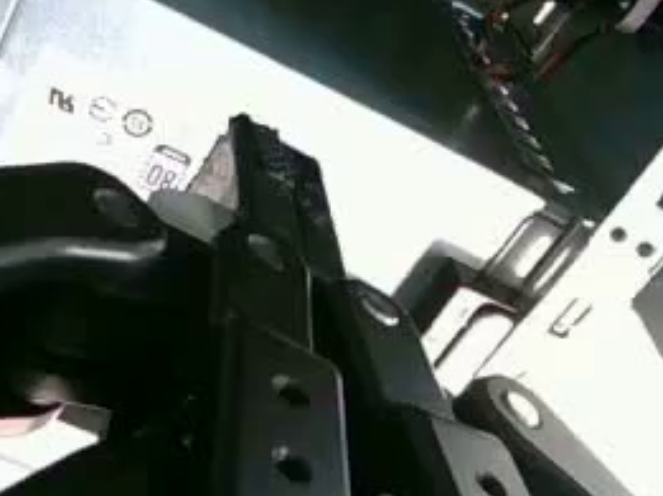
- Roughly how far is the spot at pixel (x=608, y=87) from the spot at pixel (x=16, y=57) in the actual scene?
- About 5.6 inches.
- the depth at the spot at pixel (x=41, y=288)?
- That's 4.1 inches.
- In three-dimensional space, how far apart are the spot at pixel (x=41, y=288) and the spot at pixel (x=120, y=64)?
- About 4.4 inches, straight-line.
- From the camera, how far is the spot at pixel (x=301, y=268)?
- I'd say 4.9 inches.
